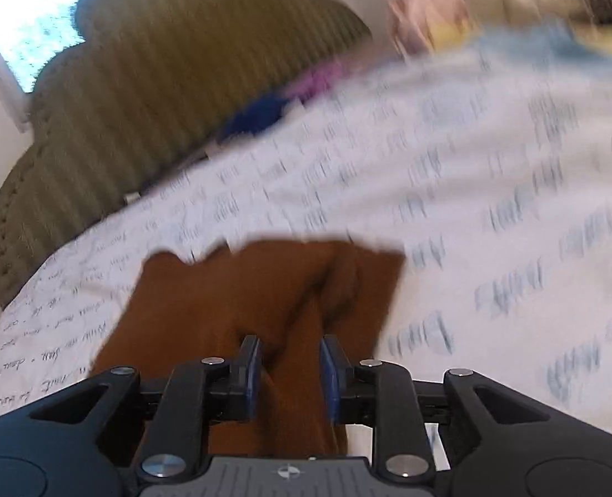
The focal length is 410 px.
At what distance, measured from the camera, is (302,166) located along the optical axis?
539mm

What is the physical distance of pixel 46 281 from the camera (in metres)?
0.671

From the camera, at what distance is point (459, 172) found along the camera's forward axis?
328 millimetres

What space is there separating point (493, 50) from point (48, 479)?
0.660m

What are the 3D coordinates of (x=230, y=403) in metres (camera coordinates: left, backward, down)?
(0.017, -0.089, 0.035)

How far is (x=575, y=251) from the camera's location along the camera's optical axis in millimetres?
204

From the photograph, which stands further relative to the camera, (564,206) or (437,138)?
(437,138)

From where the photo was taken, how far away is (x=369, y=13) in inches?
82.03

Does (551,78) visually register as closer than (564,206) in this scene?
No

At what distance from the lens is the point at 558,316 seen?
7.12 inches

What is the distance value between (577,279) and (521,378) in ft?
0.223

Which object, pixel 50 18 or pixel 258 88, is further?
pixel 258 88

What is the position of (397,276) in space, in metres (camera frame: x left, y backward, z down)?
(-0.060, -0.268, 0.019)

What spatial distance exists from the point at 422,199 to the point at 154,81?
128.7 centimetres

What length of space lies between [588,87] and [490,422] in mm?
372

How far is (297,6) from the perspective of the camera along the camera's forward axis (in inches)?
69.57

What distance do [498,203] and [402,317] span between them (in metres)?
0.115

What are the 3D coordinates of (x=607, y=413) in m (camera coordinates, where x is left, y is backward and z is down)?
(-0.125, -0.127, 0.068)

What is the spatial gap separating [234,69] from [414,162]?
4.509 feet

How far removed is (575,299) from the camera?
0.181 meters

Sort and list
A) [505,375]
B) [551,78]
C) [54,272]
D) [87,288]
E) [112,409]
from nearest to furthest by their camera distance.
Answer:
[112,409] → [505,375] → [551,78] → [87,288] → [54,272]

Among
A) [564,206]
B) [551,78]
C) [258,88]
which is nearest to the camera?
[564,206]

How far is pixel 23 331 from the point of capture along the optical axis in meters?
0.527
